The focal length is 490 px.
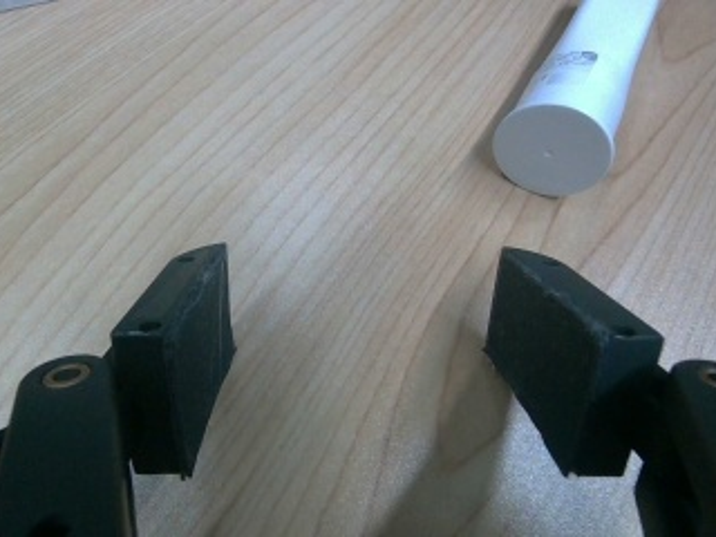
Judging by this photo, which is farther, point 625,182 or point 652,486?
point 625,182

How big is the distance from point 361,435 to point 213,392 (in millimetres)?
33

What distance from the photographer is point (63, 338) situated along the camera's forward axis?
0.103m

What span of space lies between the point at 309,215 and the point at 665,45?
13.5 centimetres

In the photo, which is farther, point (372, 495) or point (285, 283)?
point (285, 283)

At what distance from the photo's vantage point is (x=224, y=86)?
14.4cm

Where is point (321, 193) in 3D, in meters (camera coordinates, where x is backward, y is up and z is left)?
(-0.128, 0.020, 0.010)

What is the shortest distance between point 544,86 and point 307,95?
65 millimetres

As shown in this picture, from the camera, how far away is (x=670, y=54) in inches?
6.50

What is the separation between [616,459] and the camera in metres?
0.072

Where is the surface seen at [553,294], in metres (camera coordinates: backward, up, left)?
(-0.077, -0.004, -0.030)

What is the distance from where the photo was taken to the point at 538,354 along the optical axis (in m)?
0.081

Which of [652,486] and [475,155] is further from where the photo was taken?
[475,155]

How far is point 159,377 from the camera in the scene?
0.210 feet

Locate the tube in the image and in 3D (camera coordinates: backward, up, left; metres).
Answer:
(576, 101), at (-0.112, 0.037, -0.048)

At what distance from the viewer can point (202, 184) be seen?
126mm

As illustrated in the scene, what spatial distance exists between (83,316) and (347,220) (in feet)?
0.219

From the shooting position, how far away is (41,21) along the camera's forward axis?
153 millimetres
